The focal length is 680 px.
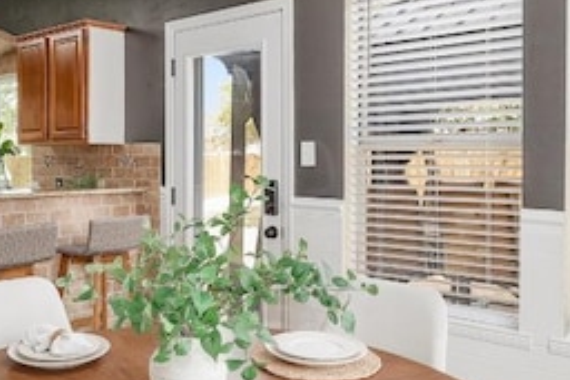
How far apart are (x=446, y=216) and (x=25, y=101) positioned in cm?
300

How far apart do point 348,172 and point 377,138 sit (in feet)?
0.66

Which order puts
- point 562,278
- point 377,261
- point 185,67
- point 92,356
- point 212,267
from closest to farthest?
1. point 212,267
2. point 92,356
3. point 562,278
4. point 377,261
5. point 185,67

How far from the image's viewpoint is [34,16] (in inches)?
196

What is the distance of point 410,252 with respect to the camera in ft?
10.4

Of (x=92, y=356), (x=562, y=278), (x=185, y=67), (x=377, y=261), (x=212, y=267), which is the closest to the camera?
(x=212, y=267)

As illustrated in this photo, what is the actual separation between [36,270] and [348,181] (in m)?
1.71

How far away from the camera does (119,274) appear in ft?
3.85

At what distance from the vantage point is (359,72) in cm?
329

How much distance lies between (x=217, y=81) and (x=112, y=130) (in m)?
0.92

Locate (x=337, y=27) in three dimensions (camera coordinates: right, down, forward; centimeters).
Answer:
(22, -76, 330)

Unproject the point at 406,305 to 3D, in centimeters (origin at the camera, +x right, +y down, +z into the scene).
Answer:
(34, 35, 209)

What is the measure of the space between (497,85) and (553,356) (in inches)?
42.6

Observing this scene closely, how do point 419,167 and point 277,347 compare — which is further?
point 419,167

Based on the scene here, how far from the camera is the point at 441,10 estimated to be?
10.1ft

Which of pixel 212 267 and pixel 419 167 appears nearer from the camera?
pixel 212 267

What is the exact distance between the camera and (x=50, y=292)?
79.3 inches

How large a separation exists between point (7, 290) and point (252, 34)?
6.92 feet

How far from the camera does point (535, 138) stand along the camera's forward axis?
2784 mm

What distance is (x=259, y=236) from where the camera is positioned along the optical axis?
140 inches

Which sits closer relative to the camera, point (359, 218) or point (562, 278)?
point (562, 278)

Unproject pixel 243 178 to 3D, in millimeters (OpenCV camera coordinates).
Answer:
(-239, -56, 3670)

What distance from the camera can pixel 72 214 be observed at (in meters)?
3.78
